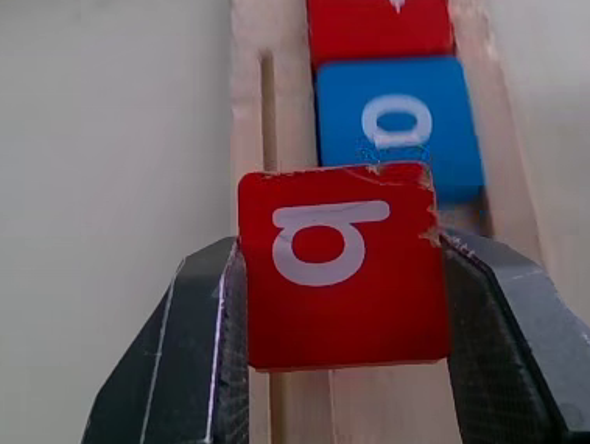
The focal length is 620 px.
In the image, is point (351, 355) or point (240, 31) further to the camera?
point (240, 31)

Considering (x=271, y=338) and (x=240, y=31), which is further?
(x=240, y=31)

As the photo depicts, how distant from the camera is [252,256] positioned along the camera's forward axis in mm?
97

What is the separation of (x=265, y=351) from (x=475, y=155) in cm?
5.9

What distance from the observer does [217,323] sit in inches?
2.86

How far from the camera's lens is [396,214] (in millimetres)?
98

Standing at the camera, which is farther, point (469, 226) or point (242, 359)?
point (469, 226)

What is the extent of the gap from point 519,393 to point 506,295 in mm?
13

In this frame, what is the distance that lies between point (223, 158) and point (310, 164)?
2.0cm

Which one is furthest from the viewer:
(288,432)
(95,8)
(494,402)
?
(95,8)

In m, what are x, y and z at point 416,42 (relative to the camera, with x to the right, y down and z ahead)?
(0.026, -0.039, 0.133)

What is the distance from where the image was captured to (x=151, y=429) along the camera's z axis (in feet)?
0.197

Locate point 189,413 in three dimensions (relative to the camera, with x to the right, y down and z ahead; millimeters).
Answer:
(-11, 19, 61)

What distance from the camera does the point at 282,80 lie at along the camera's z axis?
0.138 meters

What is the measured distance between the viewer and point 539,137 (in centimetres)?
13.3

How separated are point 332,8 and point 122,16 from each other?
2.13 inches

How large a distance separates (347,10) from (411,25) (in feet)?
0.048

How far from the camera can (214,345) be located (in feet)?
0.225

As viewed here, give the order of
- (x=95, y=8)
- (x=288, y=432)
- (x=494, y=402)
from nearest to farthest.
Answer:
(x=494, y=402), (x=288, y=432), (x=95, y=8)

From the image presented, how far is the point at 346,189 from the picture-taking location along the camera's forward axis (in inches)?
3.94

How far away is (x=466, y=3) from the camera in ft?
0.472

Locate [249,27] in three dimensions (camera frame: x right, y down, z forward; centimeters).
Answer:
(-1.1, -4.6, 14.5)

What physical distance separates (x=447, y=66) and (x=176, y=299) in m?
0.082
